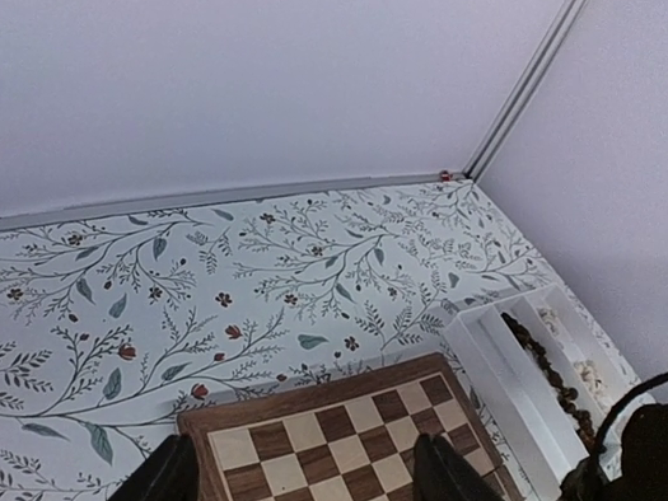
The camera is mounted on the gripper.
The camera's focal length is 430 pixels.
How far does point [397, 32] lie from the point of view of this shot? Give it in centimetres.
approximately 52.0 cm
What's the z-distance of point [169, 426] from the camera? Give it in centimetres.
approximately 32.2 cm
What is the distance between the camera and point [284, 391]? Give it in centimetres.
approximately 38.7 cm
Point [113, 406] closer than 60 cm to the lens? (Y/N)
Y
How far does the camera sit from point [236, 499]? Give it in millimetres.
approximately 280 mm
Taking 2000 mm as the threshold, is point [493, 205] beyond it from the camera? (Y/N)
N
